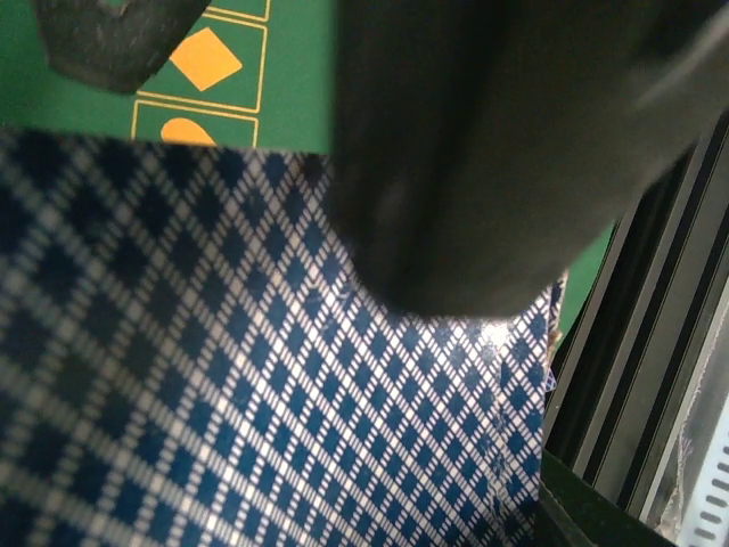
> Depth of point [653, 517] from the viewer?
27 cm
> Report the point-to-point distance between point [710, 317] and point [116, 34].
34 cm
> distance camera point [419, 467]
5 cm
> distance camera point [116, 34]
8 cm
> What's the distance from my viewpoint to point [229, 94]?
21 cm
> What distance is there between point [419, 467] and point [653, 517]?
31 cm
